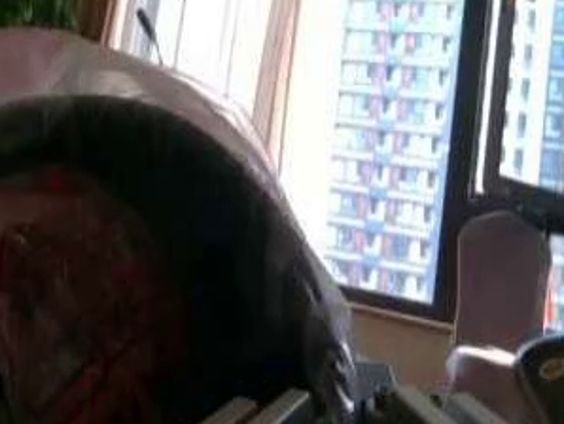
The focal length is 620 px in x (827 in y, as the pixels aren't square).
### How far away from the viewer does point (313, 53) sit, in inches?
122.7 inches

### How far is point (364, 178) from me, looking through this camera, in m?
3.135 meters

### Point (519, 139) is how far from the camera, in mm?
2820 millimeters

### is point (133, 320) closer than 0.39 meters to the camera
yep

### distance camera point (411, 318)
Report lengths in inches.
111.1 inches

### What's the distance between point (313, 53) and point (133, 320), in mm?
2981 millimeters

